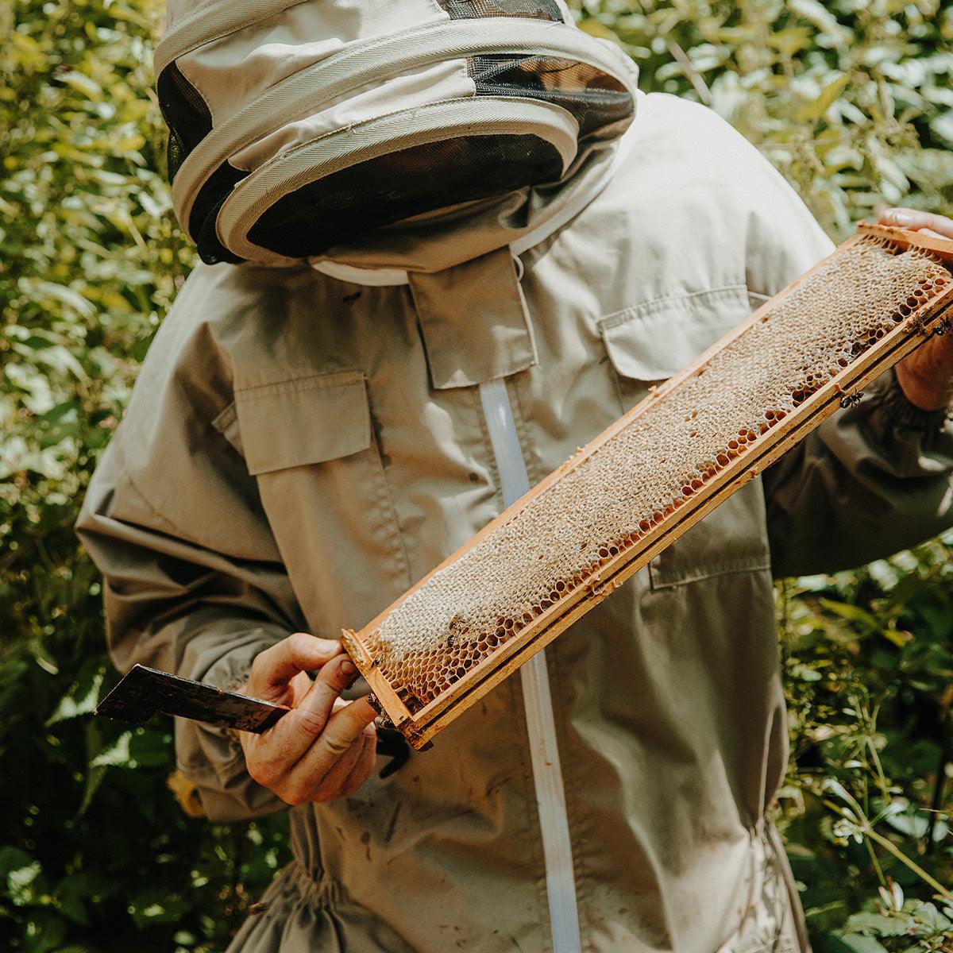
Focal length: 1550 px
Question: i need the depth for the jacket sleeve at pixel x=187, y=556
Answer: The jacket sleeve at pixel x=187, y=556 sits about 90.7 cm away.

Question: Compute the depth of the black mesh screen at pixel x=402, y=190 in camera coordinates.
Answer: 82.0 cm from the camera.

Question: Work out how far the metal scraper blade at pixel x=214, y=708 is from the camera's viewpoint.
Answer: Roughly 76.9 cm.

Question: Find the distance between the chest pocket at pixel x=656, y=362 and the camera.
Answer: The depth is 84.5 cm.

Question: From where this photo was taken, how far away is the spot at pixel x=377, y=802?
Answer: The camera is 87.1 cm from the spot at pixel x=377, y=802.

